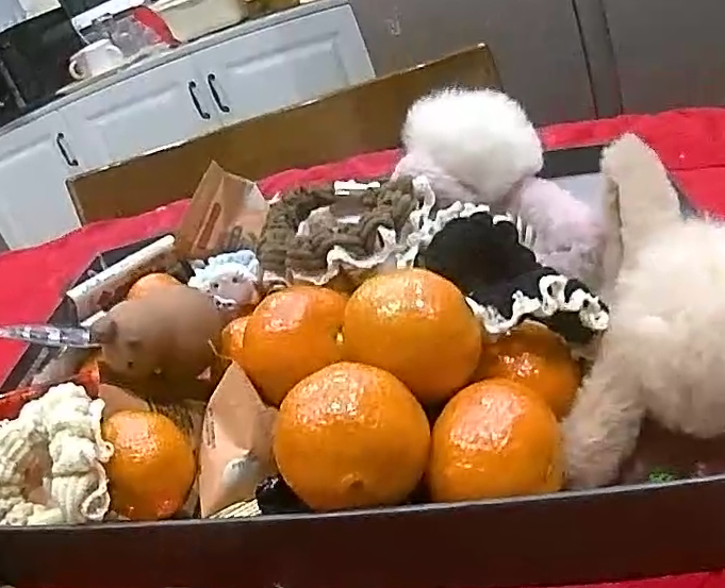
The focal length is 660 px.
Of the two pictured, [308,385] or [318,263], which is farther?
[318,263]

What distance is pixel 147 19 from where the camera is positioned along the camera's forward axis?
1.699m

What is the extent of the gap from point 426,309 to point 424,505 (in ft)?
0.167

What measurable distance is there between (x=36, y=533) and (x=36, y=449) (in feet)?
0.106

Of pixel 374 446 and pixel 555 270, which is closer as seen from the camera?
pixel 374 446

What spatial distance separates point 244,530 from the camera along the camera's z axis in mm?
165

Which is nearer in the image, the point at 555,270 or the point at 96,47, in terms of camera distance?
the point at 555,270

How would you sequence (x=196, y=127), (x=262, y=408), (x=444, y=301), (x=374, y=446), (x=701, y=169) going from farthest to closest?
1. (x=196, y=127)
2. (x=701, y=169)
3. (x=262, y=408)
4. (x=444, y=301)
5. (x=374, y=446)

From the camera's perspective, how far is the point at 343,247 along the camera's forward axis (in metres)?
0.224

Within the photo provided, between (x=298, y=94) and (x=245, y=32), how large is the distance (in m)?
0.208

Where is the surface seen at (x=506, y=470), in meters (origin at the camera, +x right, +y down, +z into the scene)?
(0.037, 0.042, 0.158)

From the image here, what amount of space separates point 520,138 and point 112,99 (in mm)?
1665

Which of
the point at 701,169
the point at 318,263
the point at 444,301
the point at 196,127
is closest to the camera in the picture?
the point at 444,301

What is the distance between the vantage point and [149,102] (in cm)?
166.7

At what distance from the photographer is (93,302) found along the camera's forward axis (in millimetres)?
291

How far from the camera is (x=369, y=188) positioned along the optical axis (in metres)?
0.269

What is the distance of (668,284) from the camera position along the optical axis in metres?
0.159

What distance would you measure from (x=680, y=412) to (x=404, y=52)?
1.097 m

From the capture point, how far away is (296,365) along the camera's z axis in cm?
19.9

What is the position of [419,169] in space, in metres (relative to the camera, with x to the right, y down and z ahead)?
(0.023, -0.048, 0.251)

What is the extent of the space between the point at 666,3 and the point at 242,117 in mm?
1084

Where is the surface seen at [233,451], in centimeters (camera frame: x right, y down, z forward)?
(-4.0, 4.9, 19.8)

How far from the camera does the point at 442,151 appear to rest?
0.816ft
